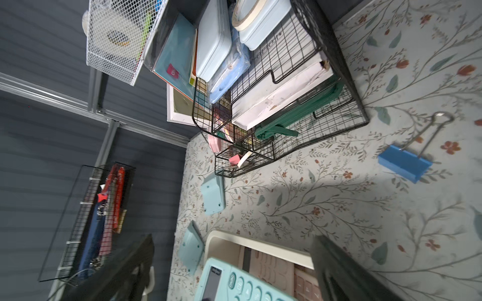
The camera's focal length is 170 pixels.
Q1. Scrolling through this picture from its lower end, which of the calculator near (226, 283) or the blue binder clip near (399, 160) do you come across first?
A1. the calculator

Q2. Suppose the blue binder clip near (399, 160) gets carried past the calculator near (226, 283) to its far side. Would it go left or right across the image?
A2. left

Q3. Trimming the picture from its right side, which would disappear sooner: the calculator near (226, 283) or the blue binder clip near (399, 160)?
A3. the blue binder clip

Q4. If this image were a map with north pointing up, which of the blue binder clip near (399, 160) or the calculator near (226, 283) would lie further north?
A4. the blue binder clip

